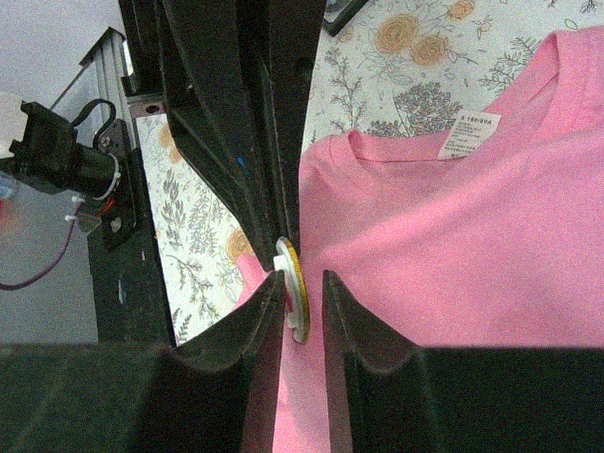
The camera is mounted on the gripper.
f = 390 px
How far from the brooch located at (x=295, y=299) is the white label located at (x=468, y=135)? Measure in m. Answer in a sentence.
The distance separating the white label located at (x=468, y=135) and the brooch located at (x=295, y=299) is roughly 0.200 m.
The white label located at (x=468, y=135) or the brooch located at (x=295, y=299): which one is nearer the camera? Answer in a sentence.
Measured from the camera, the closer of the white label located at (x=468, y=135) and the brooch located at (x=295, y=299) is the brooch.
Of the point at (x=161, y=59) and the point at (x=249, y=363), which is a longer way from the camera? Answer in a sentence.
Seen from the camera, of the point at (x=161, y=59) and the point at (x=249, y=363) the further one is the point at (x=161, y=59).
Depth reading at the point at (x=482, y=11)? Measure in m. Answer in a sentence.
Along the camera's viewing axis, the point at (x=482, y=11) is 0.302 m out.
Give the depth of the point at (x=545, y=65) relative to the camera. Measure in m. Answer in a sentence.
Relative to the camera, the point at (x=545, y=65) sits at a depth of 0.255 m.
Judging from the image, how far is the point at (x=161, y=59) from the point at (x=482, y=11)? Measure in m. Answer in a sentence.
The estimated distance from the point at (x=482, y=11) to the point at (x=161, y=59) is 0.270 m.
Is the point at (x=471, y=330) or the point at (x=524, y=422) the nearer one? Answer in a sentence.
Of the point at (x=471, y=330) and the point at (x=524, y=422), the camera is closer to the point at (x=524, y=422).
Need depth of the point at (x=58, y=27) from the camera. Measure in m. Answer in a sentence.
Looking through the camera, the point at (x=58, y=27) is about 0.648 m away.
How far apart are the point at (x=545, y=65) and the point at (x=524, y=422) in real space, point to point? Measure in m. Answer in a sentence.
Between the point at (x=545, y=65) and the point at (x=524, y=422), the distance is 0.293 m.
